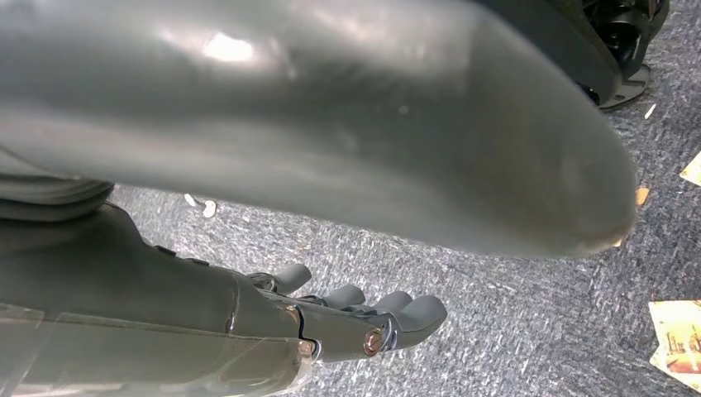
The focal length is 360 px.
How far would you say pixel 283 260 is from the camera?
34.45 inches

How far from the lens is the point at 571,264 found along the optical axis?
536 millimetres

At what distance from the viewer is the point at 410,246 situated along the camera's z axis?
0.693m
